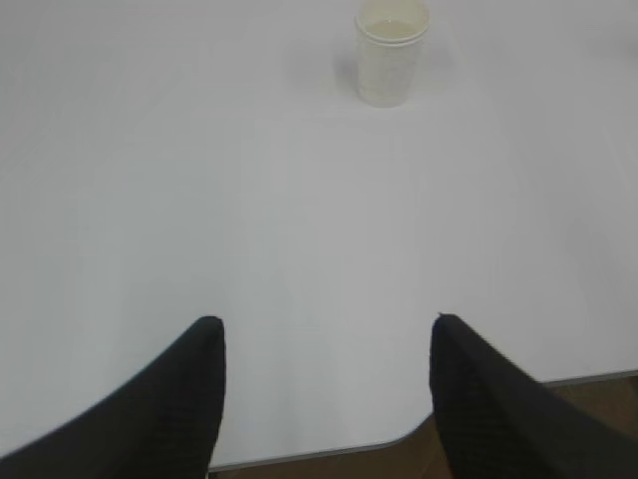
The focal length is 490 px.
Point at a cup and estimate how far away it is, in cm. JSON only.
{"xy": [391, 55], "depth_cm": 39.2}
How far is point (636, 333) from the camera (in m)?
0.321
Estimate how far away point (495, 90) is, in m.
0.458
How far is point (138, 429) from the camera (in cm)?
7.5
